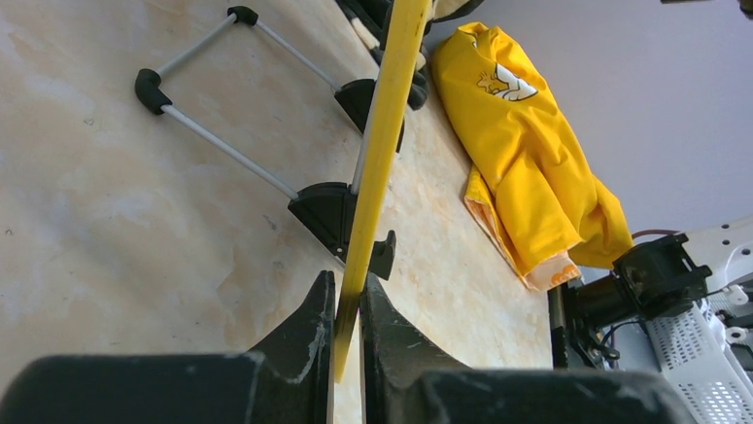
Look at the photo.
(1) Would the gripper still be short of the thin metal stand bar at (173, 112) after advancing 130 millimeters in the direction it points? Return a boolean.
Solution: False
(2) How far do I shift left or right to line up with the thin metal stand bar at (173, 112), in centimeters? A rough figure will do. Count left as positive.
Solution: 9
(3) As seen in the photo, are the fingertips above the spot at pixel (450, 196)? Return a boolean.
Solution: False
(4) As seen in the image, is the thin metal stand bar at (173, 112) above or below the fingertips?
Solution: Above
